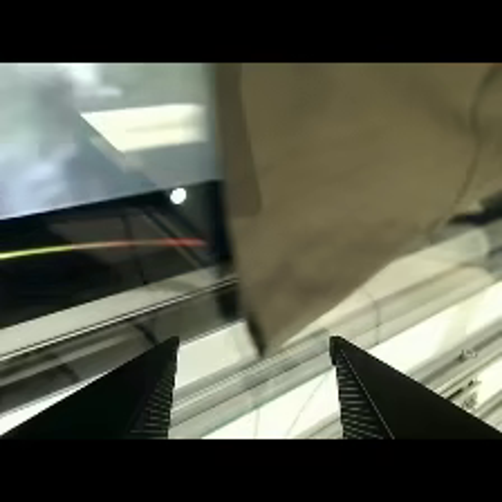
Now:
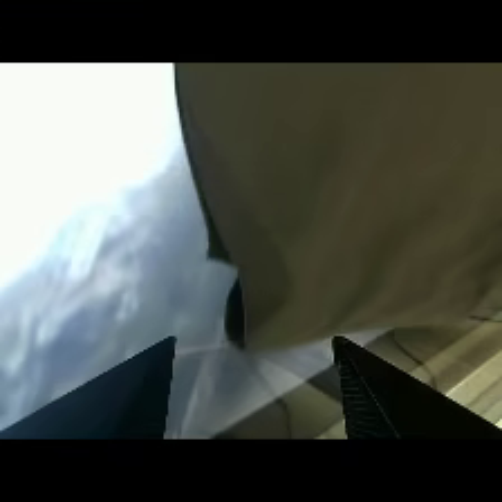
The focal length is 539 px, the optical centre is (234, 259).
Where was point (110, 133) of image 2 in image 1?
out of view
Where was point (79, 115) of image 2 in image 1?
out of view
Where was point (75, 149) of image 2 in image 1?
out of view
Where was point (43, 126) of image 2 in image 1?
out of view
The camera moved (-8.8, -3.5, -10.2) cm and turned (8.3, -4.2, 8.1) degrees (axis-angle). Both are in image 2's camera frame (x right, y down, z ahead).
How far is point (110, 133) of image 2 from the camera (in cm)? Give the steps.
Same point in image 1: out of view, so can't triangulate
Depth ≈ 15.7 cm
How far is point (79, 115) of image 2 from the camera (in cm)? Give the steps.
Same point in image 1: out of view, so can't triangulate
Depth ≈ 15.0 cm
